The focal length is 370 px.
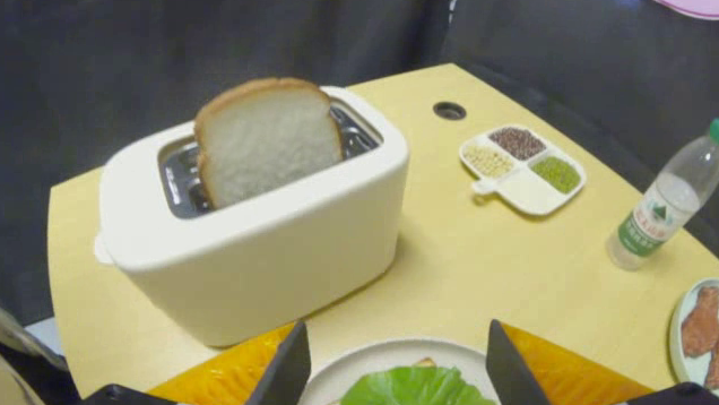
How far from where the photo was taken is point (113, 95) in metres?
0.598

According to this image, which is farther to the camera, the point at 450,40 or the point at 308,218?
the point at 450,40

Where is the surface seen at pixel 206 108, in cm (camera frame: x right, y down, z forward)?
(-9.1, -6.1, 19.6)

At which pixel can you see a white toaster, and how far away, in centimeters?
(256, 235), 20.2 centimeters

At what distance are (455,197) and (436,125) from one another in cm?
16.7

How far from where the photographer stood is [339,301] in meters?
0.340

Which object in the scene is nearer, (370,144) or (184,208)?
(184,208)

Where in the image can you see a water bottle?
[668, 201]

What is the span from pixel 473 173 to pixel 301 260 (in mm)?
303

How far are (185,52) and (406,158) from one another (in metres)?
0.608

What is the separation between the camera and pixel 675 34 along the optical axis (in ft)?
1.141

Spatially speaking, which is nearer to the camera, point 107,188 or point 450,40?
point 107,188

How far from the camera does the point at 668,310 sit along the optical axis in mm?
309

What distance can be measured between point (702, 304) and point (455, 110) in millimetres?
504

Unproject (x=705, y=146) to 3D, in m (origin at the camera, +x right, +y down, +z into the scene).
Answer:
(0.312, -0.056, 0.223)

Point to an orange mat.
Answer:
(222, 377)

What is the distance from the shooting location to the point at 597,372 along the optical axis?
0.278 ft

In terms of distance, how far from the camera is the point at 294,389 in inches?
4.69

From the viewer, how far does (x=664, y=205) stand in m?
0.277

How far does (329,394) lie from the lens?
258 millimetres

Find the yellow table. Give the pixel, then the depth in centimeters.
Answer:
[470,275], 36.2 centimeters
